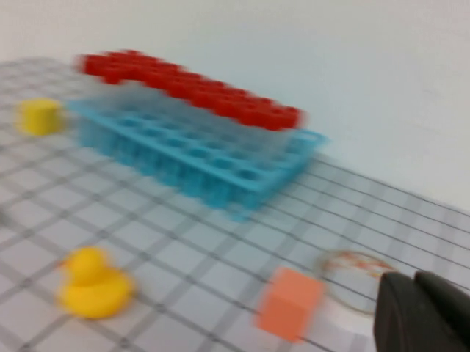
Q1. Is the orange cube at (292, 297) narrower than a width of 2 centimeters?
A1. Nope

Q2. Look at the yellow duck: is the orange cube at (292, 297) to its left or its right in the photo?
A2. Right

